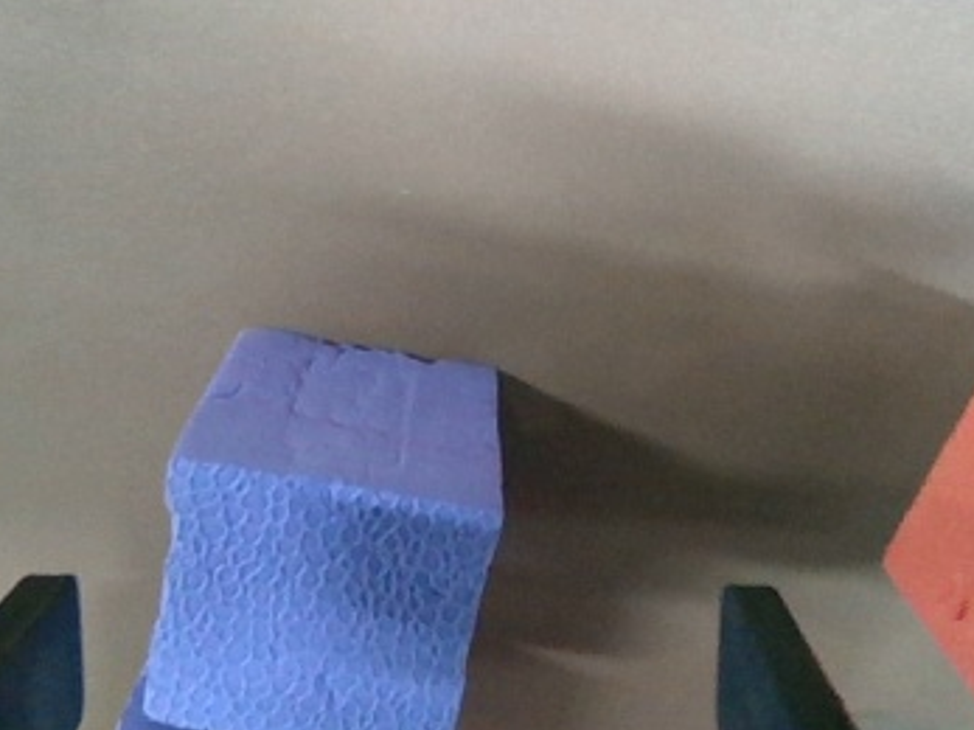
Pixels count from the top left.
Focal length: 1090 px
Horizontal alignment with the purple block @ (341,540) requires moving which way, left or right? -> left
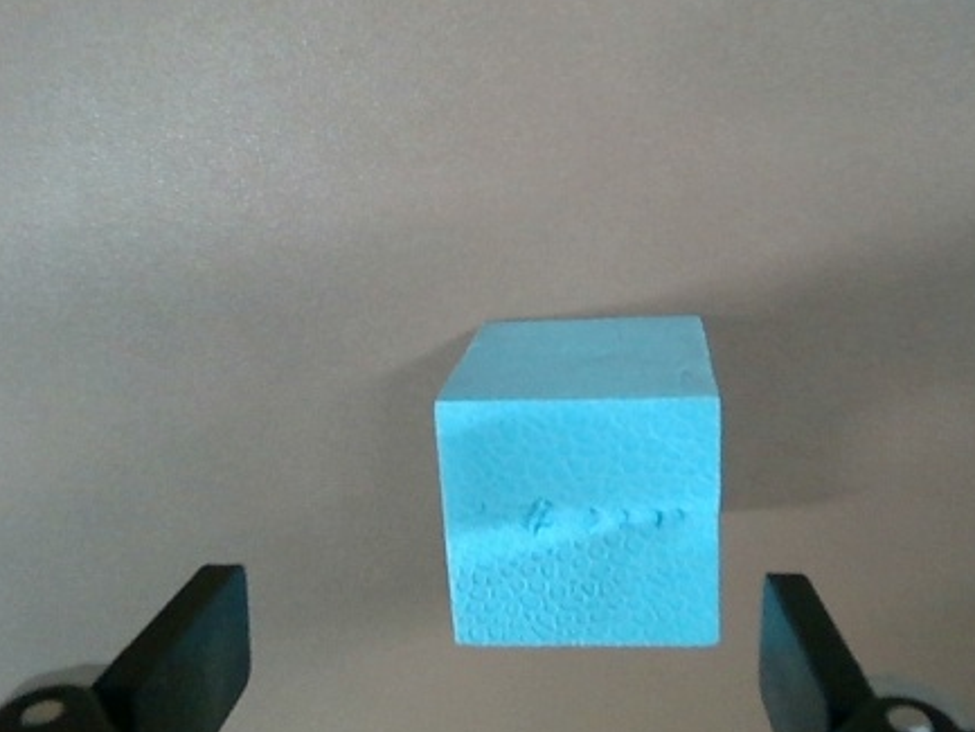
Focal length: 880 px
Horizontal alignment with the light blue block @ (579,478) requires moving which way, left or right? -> right
